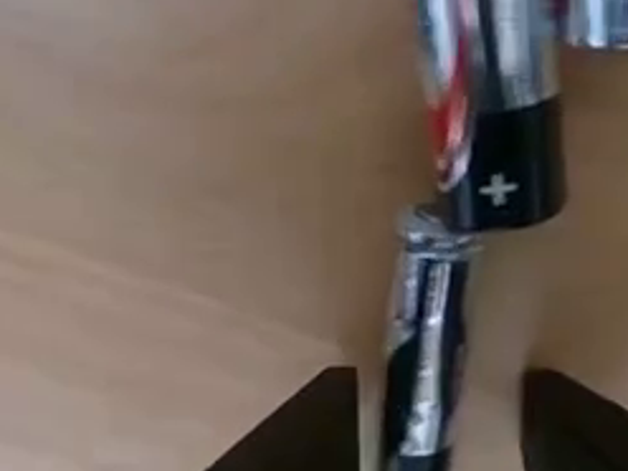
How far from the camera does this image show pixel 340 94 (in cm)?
9.5

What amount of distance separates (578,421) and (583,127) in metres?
0.03

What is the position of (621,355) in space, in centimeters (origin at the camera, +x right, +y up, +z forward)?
(3.9, -1.5, 10.0)

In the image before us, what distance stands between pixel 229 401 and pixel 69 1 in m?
0.06

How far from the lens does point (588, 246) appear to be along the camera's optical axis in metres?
0.10

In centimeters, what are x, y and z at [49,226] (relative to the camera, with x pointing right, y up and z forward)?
(-3.5, 0.1, 11.2)

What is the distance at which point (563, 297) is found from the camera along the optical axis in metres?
0.10

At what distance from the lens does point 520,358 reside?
103mm

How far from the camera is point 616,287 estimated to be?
96 millimetres

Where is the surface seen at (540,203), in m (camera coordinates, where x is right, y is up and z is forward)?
(0.023, 0.003, 0.082)

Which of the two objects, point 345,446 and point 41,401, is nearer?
point 345,446

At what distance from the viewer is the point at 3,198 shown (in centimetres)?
11.2

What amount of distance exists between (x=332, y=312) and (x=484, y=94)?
1.55 inches

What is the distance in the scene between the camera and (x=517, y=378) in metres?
0.10

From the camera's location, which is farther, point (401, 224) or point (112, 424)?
point (112, 424)

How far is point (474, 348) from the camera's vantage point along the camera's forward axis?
4.10 inches

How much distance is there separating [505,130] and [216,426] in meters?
0.06

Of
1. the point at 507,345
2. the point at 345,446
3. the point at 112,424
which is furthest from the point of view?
the point at 112,424

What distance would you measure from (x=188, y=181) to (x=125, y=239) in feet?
0.04

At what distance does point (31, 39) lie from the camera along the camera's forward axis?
10.2 centimetres

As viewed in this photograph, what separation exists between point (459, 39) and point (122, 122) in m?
0.04

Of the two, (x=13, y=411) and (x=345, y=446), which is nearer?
(x=345, y=446)

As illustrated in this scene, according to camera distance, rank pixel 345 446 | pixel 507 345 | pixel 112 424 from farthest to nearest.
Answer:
pixel 112 424 > pixel 507 345 > pixel 345 446
